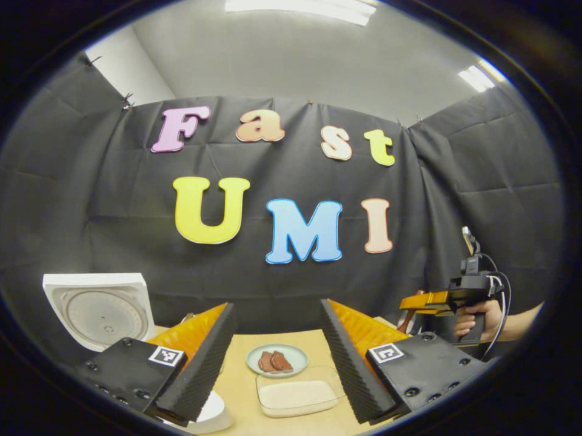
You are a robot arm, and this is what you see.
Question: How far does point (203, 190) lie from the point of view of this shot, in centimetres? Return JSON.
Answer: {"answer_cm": 77.9}

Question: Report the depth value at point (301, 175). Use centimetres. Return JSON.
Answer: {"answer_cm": 86.5}

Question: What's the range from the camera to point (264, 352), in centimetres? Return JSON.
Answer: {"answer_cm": 54.2}

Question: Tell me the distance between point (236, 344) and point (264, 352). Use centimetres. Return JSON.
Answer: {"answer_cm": 14.6}

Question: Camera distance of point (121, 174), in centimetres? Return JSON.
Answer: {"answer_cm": 67.4}

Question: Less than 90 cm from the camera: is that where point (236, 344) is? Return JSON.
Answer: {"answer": true}

